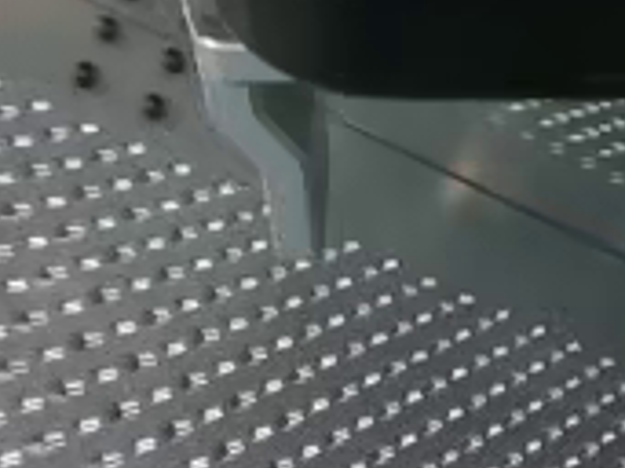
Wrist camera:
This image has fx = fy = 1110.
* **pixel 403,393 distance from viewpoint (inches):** 18
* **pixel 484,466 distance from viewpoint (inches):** 18
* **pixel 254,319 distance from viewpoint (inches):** 17
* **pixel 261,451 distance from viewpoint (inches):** 16
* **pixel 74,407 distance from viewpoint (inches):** 15
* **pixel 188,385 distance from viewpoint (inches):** 16
